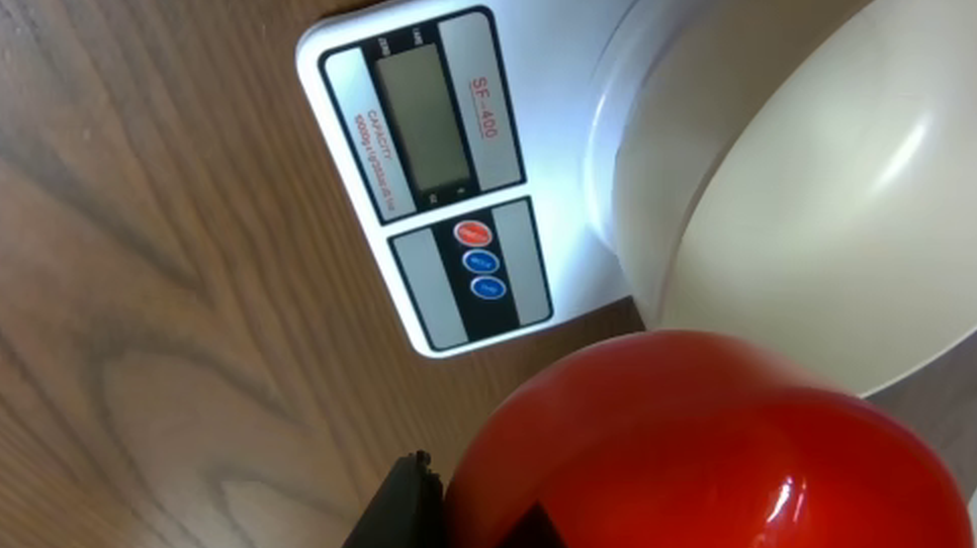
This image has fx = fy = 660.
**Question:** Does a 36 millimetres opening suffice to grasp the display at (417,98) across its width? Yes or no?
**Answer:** yes

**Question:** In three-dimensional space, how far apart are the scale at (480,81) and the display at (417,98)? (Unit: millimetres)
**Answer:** In the real scene, the scale at (480,81) and the display at (417,98) are separated by 21 millimetres, point to point.

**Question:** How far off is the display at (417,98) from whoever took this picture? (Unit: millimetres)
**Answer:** Along the camera's viewing axis, the display at (417,98) is 212 millimetres out.

